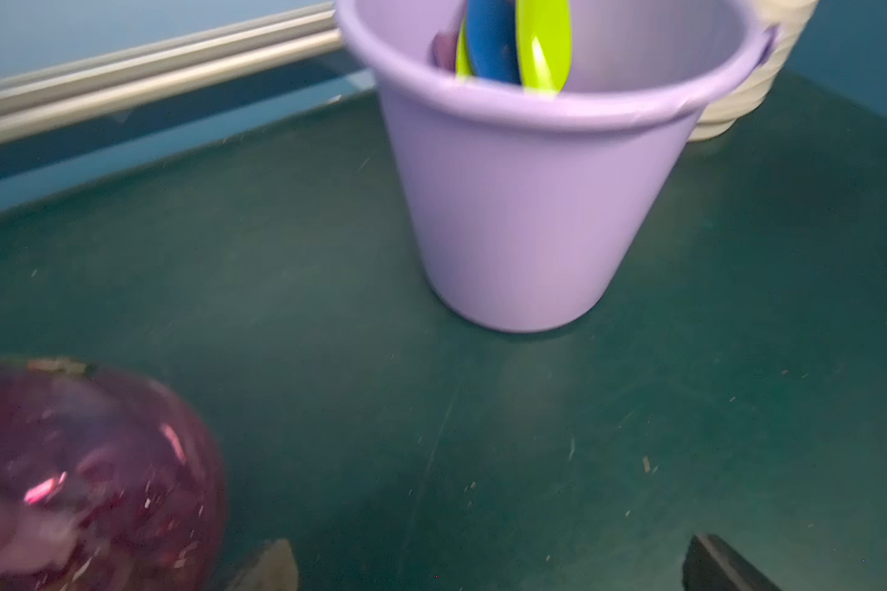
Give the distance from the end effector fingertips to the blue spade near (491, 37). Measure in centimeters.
Approx. 26.3 cm
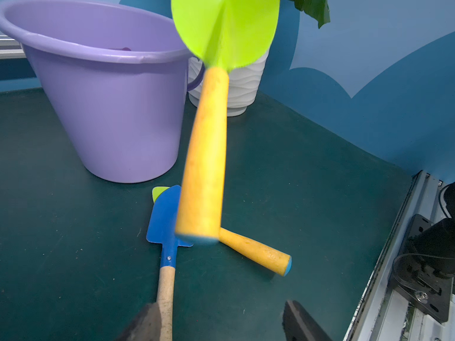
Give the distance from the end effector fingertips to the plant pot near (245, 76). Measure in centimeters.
Approx. 44.9 cm
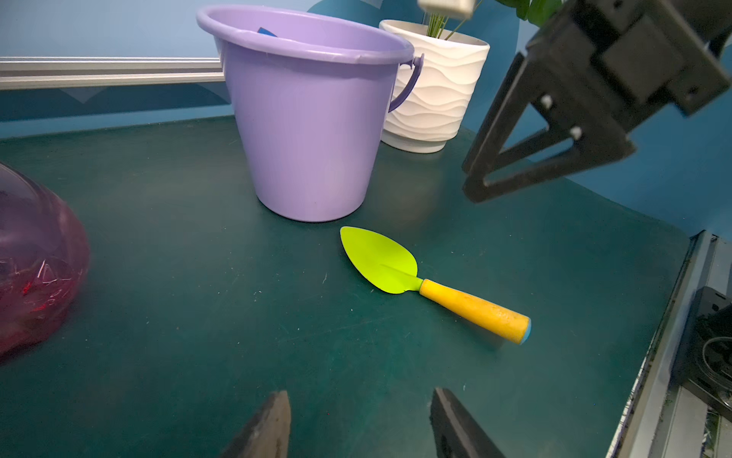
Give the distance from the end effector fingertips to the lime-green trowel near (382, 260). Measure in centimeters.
Approx. 18.5 cm
